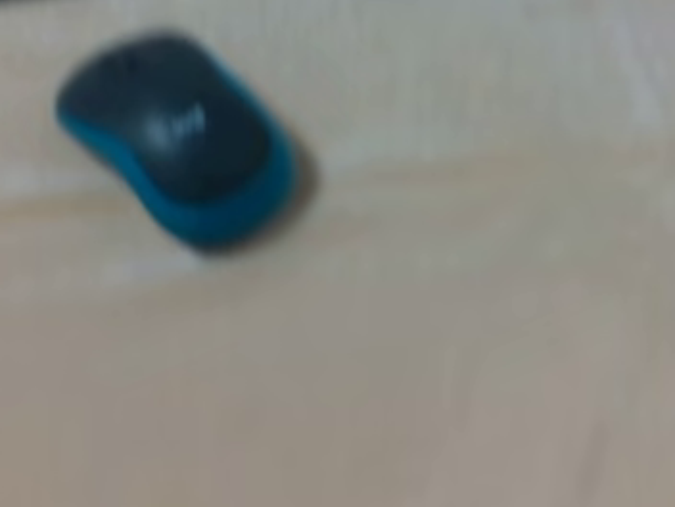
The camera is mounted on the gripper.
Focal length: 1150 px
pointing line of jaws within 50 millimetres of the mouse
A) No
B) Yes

A)

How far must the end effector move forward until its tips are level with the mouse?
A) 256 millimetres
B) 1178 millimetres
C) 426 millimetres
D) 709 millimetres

A)

